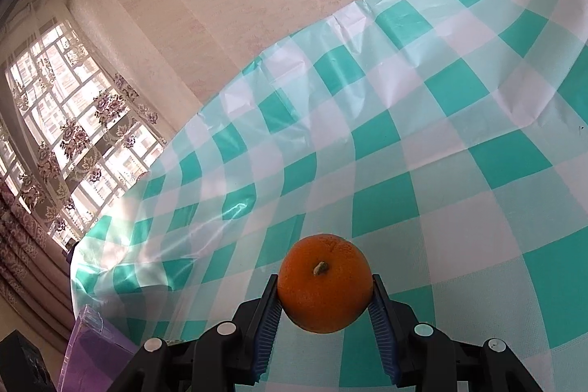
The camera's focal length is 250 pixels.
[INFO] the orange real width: 4 centimetres
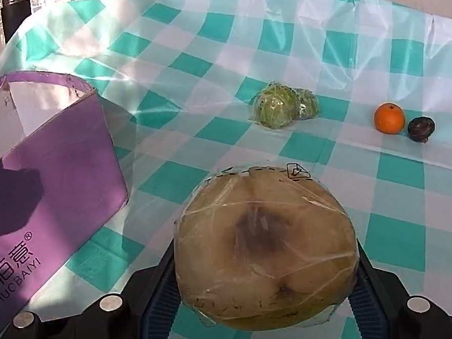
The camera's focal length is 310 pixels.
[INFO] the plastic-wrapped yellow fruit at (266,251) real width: 6 centimetres
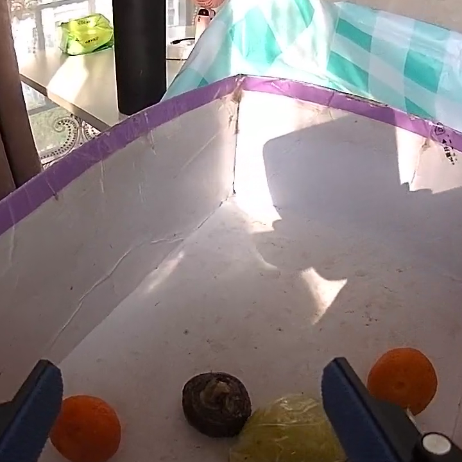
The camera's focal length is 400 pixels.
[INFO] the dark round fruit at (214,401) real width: 4 centimetres
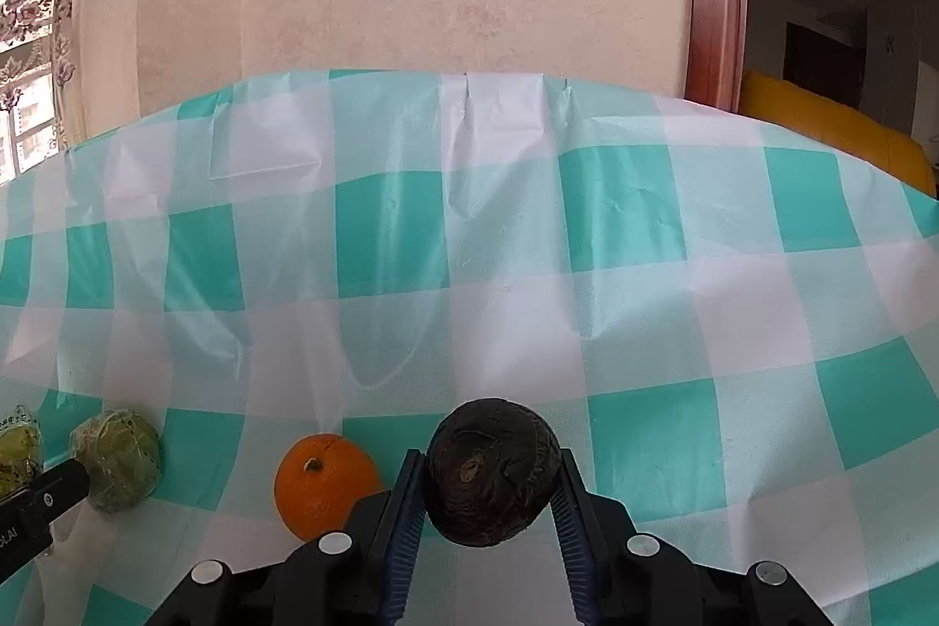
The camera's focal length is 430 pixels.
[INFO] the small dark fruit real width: 3 centimetres
